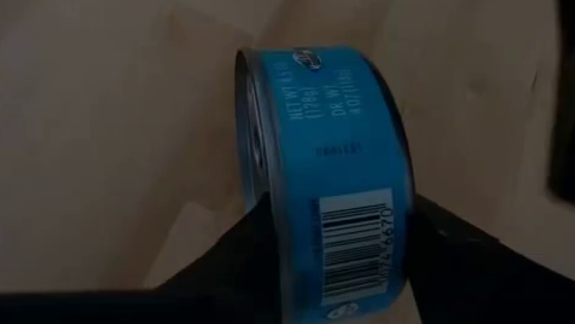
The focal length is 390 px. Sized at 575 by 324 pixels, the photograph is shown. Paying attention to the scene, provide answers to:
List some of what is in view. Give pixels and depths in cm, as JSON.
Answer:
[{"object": "blue-labelled can", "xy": [324, 178], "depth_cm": 8.6}]

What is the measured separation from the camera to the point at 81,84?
0.534ft

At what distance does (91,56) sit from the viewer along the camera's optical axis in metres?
0.166

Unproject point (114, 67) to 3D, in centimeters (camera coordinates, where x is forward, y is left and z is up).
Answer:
(16.7, 7.2, 4.0)

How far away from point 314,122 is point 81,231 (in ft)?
0.362

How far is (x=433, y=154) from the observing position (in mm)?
189

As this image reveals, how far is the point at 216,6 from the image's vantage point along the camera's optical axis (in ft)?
0.598

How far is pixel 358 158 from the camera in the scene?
0.087m

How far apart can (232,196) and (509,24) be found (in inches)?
7.37

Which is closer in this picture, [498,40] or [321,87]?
[321,87]

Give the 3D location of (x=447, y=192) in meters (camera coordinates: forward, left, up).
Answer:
(0.186, -0.078, -0.015)

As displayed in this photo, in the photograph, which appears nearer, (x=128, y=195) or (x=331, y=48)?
(x=331, y=48)

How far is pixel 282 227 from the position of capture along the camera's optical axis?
0.281ft

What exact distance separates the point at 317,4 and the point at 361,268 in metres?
0.147

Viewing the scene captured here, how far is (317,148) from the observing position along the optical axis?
0.086 meters

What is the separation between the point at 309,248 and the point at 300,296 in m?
0.013

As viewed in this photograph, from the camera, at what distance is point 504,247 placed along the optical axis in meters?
0.071

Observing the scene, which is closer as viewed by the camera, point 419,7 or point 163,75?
point 163,75
